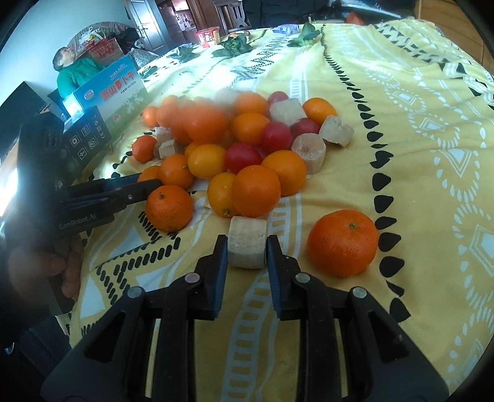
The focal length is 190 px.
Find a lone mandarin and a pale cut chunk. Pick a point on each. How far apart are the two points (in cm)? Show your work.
Lone mandarin: pixel (343, 243), depth ≈ 9.2 cm
Pale cut chunk: pixel (247, 246), depth ≈ 11.0 cm
Difference in the image plane ≈ 5.2 cm
Depth difference = 11.0 - 9.2 = 1.8 cm
Distance = √(difference in the image plane² + depth difference²) = √(5.2² + 1.8²) = 5.5 cm
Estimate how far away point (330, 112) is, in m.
0.17
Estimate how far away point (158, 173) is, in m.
0.17
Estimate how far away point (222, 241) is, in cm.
11.0
